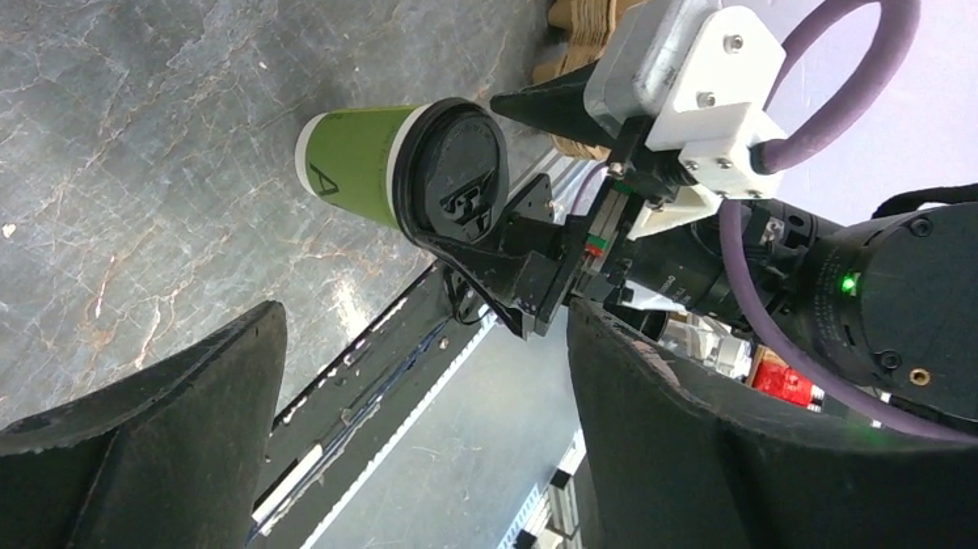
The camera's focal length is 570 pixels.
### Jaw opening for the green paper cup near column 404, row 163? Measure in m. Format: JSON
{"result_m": 0.069}

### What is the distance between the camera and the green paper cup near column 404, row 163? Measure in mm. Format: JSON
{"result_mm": 300}

